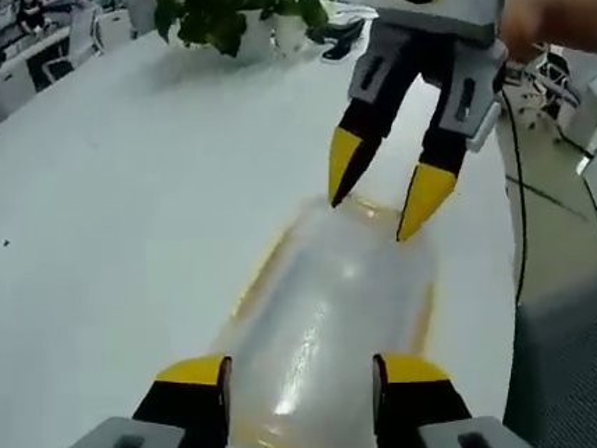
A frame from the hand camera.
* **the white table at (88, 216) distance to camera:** 292 mm.
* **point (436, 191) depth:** 150 mm.
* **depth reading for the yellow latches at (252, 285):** 250 mm.
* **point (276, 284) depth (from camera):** 252 mm.
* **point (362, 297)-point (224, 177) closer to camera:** Point (362, 297).
